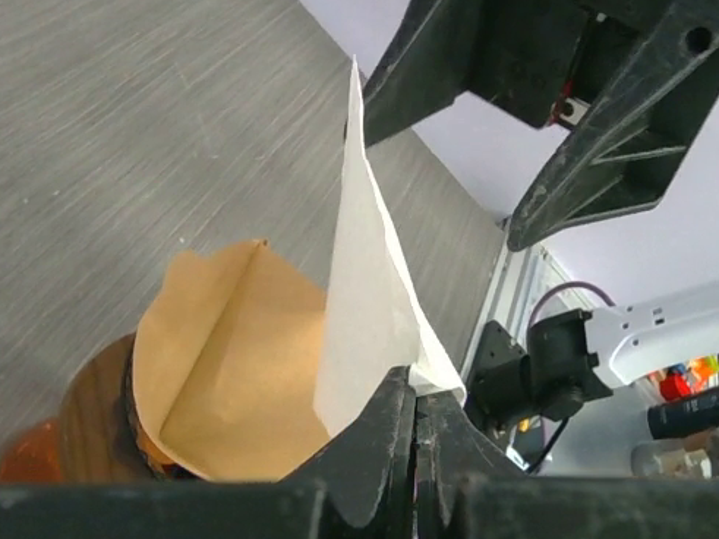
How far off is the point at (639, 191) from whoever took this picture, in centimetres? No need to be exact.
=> about 22 centimetres
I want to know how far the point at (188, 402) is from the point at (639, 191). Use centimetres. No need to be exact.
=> about 21 centimetres
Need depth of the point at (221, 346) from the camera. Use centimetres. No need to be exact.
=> about 28 centimetres
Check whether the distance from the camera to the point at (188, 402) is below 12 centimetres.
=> no
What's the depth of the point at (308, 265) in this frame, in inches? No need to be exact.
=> about 23 inches
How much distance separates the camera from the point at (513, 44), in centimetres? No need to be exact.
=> about 24 centimetres
